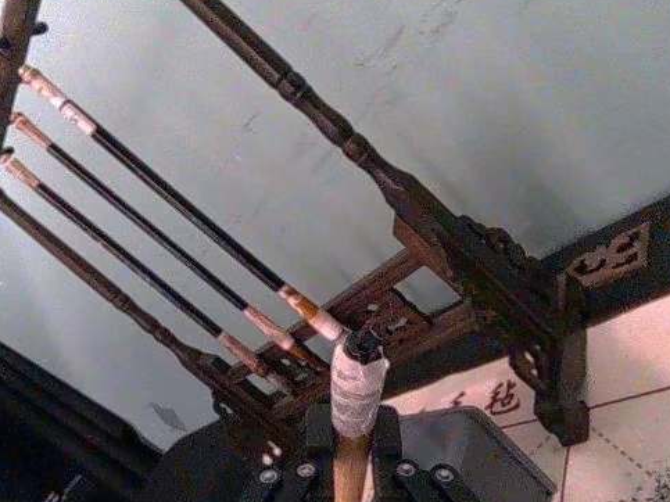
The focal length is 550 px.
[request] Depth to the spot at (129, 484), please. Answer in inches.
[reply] 38.1 in
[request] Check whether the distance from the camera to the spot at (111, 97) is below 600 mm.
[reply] yes
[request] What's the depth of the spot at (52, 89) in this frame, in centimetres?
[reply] 28.8 cm
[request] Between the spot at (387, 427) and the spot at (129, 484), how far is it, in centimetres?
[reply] 97.4 cm
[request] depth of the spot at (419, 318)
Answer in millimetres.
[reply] 311 mm
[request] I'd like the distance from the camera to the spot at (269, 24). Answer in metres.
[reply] 0.355 m
